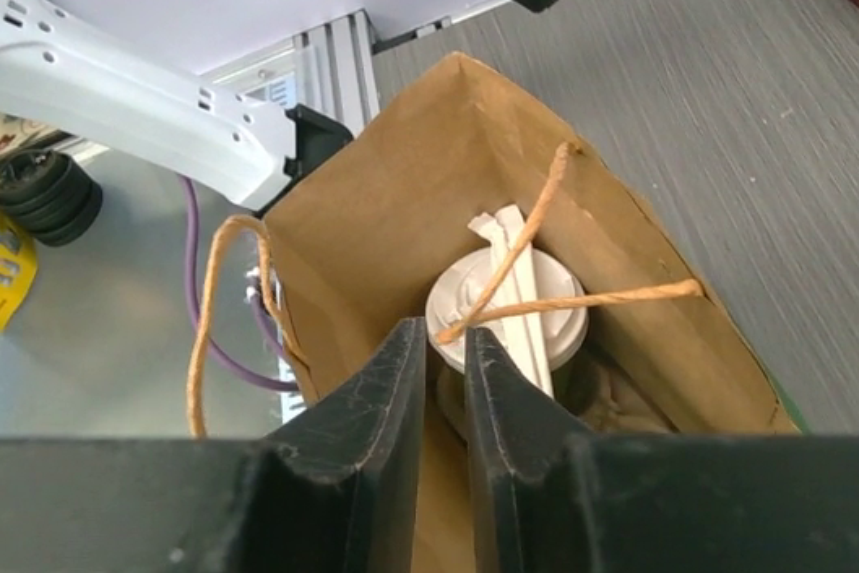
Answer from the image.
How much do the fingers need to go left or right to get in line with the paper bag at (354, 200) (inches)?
left by 1.7 in

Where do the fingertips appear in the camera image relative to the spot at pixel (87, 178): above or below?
below

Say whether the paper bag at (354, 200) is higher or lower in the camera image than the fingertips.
higher

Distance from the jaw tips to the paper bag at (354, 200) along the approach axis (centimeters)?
~12.5 cm

